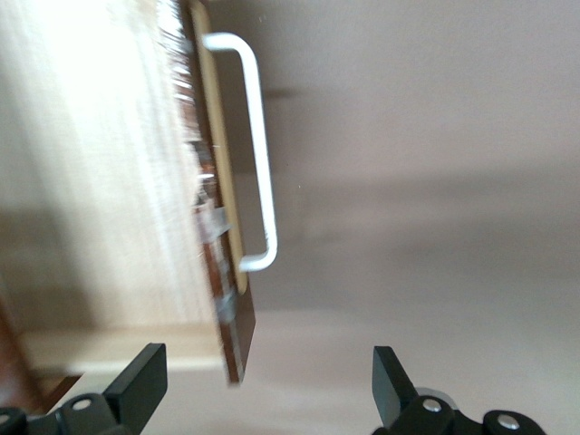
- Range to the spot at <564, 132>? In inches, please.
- The spot at <564, 132> has a depth from the camera of 14.1 in.
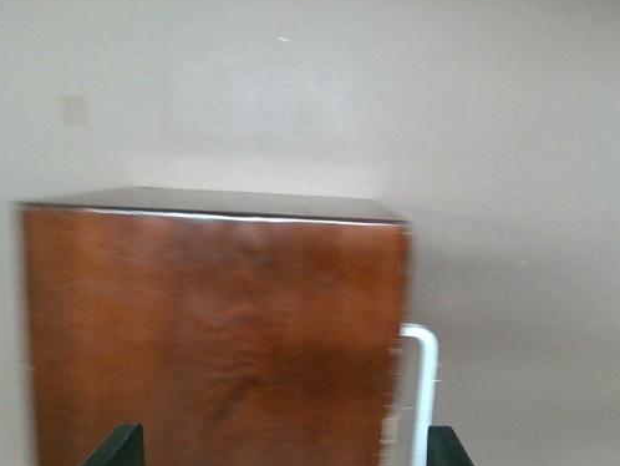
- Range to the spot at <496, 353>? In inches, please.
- The spot at <496, 353> has a depth from the camera of 21.7 in.
